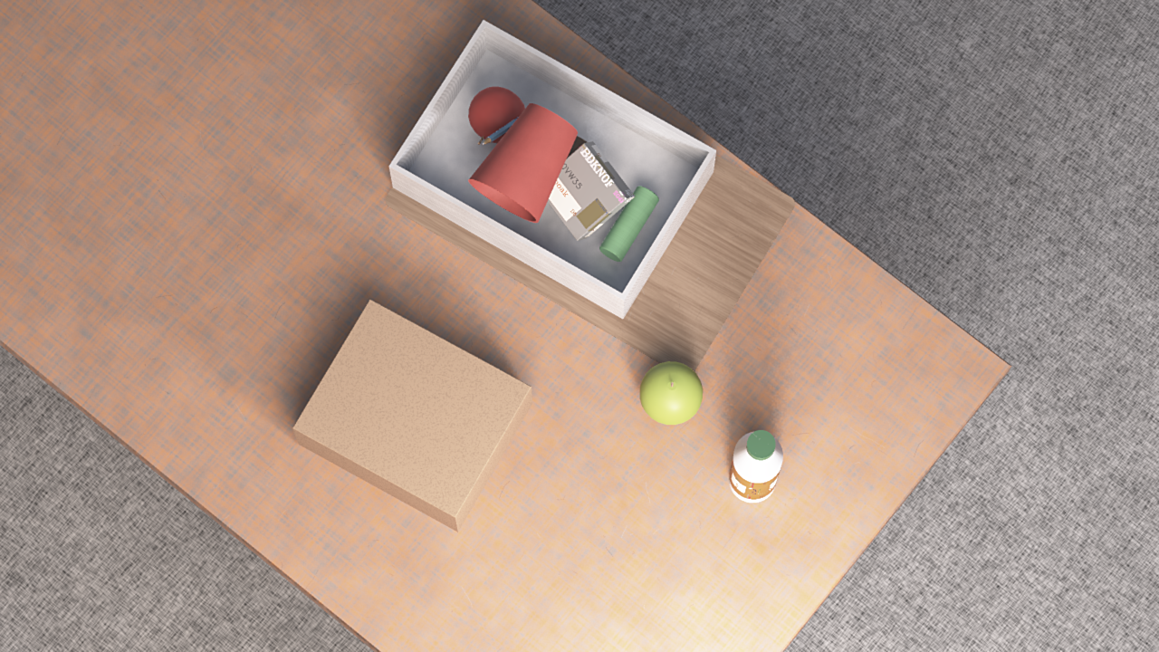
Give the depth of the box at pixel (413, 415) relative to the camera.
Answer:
3.31 m
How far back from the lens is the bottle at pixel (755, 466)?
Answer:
3.23 m
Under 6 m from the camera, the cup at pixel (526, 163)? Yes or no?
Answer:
yes
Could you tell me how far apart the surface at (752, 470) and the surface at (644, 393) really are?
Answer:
0.17 m
